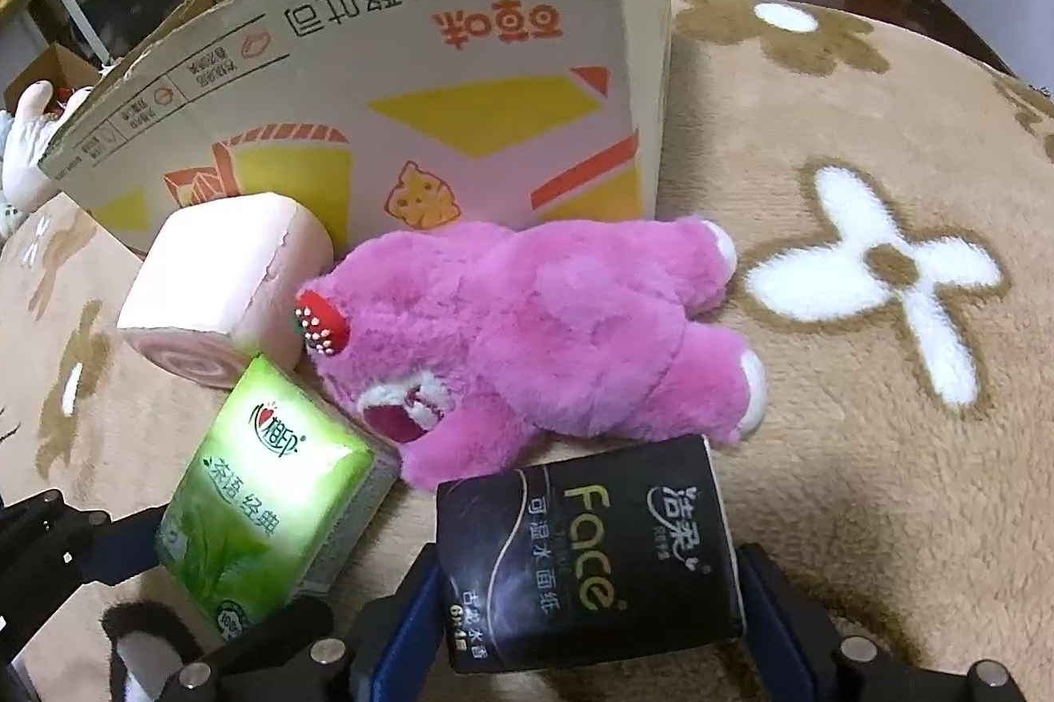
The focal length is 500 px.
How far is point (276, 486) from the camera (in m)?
0.102
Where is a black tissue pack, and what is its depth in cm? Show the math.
Location: (605, 555)
Edge pixels: (565, 460), (602, 661)
Span in pixels = √((602 − 565)² + (661 − 460)²) = 204 px
Real span ≈ 4.3 cm
Distance from the camera = focal length × real span ÷ span in pixels = 500 × 4.3 ÷ 204 = 10.5 cm
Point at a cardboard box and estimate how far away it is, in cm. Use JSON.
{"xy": [405, 64], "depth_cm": 7.9}
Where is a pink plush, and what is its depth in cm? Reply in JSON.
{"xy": [468, 338], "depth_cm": 10.5}
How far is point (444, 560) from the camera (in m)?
0.101
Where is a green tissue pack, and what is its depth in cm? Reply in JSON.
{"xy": [267, 512], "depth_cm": 10.1}
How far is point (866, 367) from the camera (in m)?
0.126
